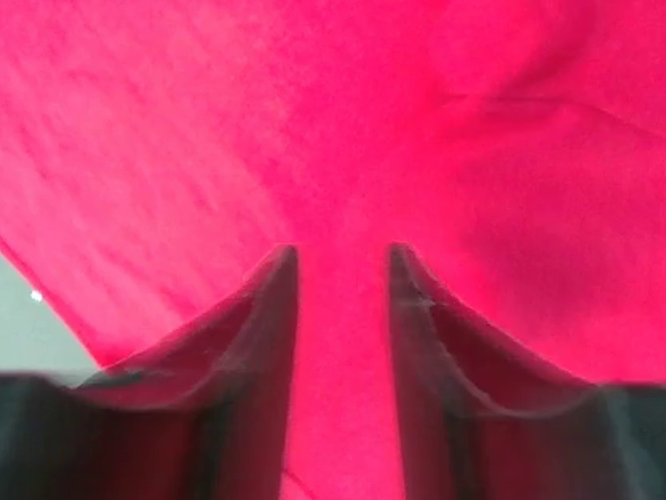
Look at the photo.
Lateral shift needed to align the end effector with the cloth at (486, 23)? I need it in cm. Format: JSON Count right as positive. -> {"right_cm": 4.1}
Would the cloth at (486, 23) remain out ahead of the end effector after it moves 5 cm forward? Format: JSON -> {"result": true}
